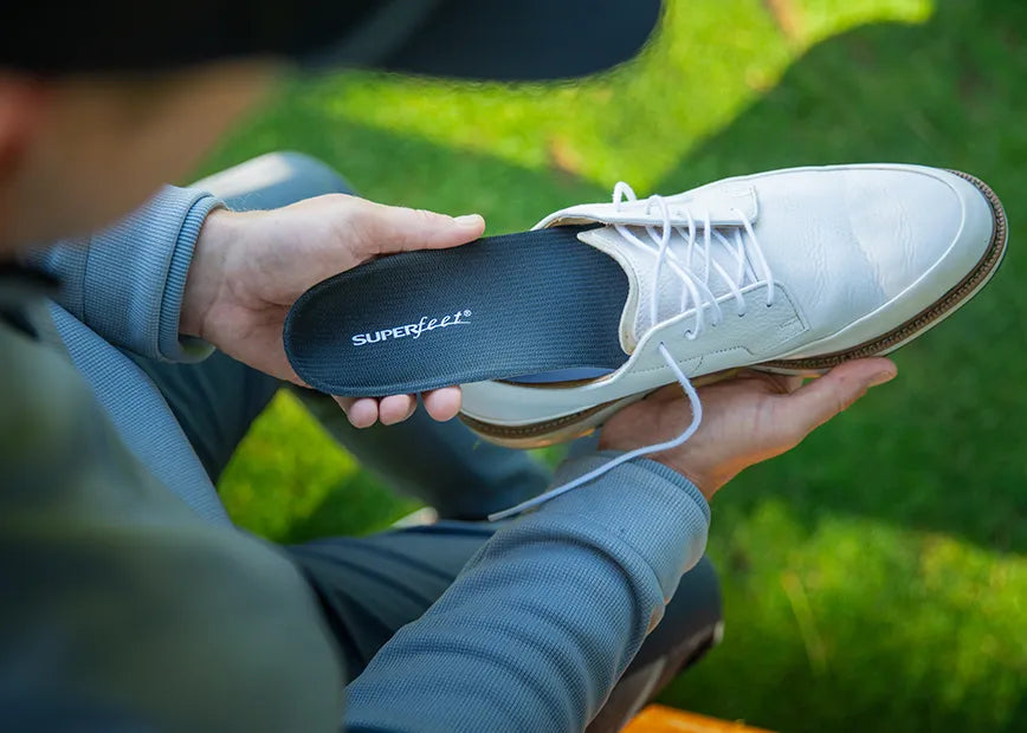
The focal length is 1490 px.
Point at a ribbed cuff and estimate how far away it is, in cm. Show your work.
Position in the image: (178, 289)
Edges: (173, 361), (196, 200)
Apparent size = √((196 - 173)² + (361 - 200)²) = 163 px
Physical size ≈ 7.9 cm
Depth = focal length · physical size / apparent size = 1490 · 7.9 / 163 = 72.2 cm
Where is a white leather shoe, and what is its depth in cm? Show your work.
Position in the image: (760, 283)
Edges: (466, 387), (996, 202)
Apparent size = √((996 - 466)² + (387 - 202)²) = 561 px
Physical size ≈ 30.1 cm
Depth = focal length · physical size / apparent size = 1490 · 30.1 / 561 = 79.9 cm
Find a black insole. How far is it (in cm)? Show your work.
Position in the image: (460, 317)
Edges: (285, 343), (626, 291)
Apparent size = √((626 - 285)² + (343 - 291)²) = 345 px
Physical size ≈ 18.2 cm
Depth = focal length · physical size / apparent size = 1490 · 18.2 / 345 = 78.6 cm
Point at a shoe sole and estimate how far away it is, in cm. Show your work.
Position in the image: (806, 364)
Edges: (489, 440), (1005, 251)
Apparent size = √((1005 - 489)² + (440 - 251)²) = 550 px
Physical size ≈ 30.2 cm
Depth = focal length · physical size / apparent size = 1490 · 30.2 / 550 = 81.8 cm
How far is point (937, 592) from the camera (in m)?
0.94
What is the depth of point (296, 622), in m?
0.57
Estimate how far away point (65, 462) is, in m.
0.54
